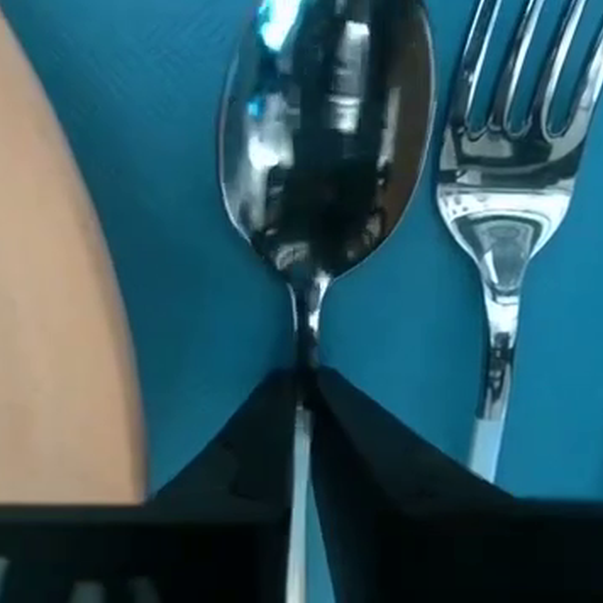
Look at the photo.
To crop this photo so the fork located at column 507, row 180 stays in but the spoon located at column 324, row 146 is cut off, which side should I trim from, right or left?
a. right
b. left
b. left
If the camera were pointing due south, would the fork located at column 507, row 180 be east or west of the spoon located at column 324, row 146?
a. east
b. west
b. west
